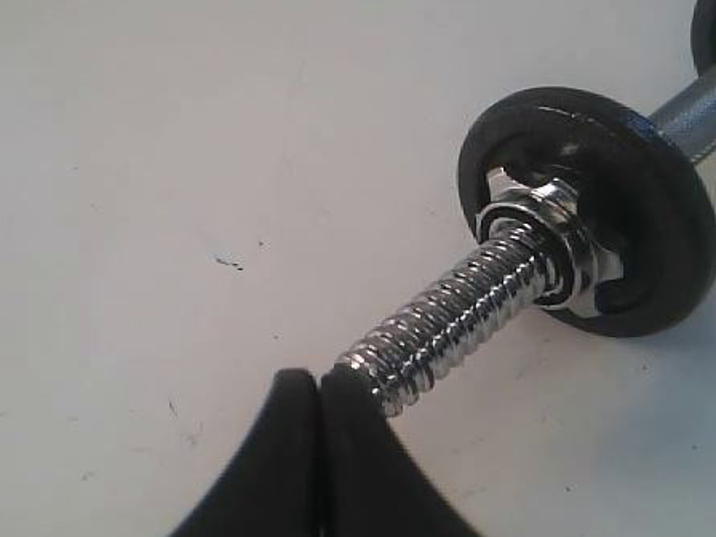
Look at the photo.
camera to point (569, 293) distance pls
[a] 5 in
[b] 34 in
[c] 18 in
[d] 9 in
[d]
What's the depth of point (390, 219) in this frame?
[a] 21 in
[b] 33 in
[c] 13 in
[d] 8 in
[c]
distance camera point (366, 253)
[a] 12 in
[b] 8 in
[a]
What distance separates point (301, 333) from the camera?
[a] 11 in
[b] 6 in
[a]
